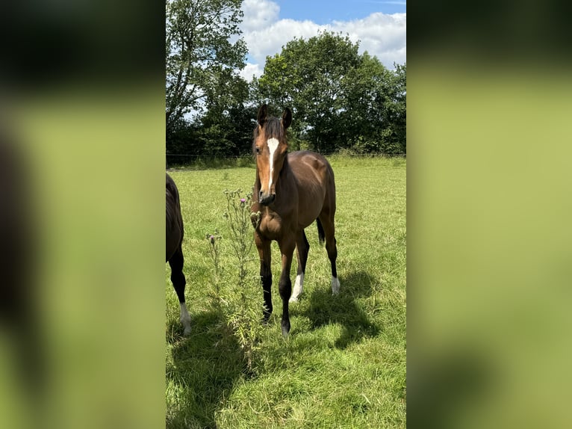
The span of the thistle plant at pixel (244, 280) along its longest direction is one hundred ten centimetres.
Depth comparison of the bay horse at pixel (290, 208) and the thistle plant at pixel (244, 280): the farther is the bay horse.
